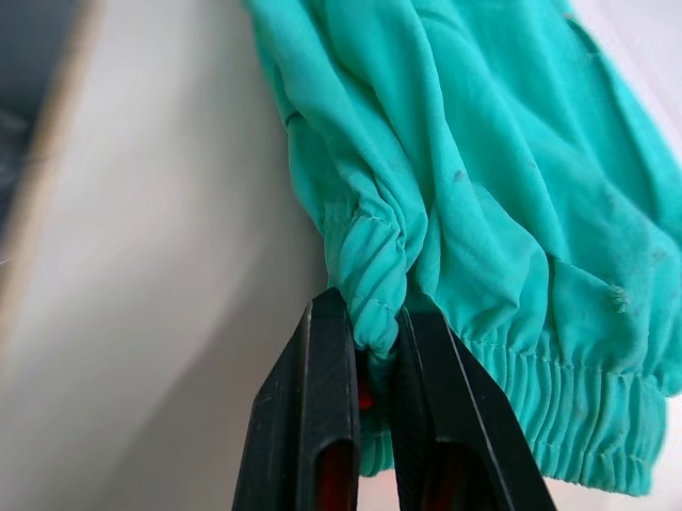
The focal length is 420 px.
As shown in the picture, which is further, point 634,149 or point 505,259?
point 634,149

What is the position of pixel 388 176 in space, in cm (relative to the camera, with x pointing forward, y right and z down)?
(9.2, 1.0, -1.6)

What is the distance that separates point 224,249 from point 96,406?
0.168 ft

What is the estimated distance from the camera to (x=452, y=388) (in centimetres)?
6.4

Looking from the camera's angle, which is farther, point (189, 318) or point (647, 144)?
point (647, 144)

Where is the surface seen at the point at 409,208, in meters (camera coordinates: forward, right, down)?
(0.093, 0.015, -0.010)

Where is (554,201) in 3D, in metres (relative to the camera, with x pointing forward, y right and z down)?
(0.134, 0.068, -0.016)

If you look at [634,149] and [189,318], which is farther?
[634,149]

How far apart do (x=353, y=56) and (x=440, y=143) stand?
0.03 metres

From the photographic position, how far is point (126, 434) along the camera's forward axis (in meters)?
0.10

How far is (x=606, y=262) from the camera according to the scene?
4.96 inches

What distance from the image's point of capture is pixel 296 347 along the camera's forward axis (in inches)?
2.70

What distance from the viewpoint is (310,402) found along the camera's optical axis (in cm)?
6.1

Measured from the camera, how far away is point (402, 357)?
0.232 ft

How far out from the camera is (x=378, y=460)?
0.08 metres

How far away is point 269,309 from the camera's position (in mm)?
119

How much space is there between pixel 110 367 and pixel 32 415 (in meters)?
0.02

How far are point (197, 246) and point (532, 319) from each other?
0.10 meters

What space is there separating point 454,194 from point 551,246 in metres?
0.04

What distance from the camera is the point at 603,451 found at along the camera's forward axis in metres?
0.10
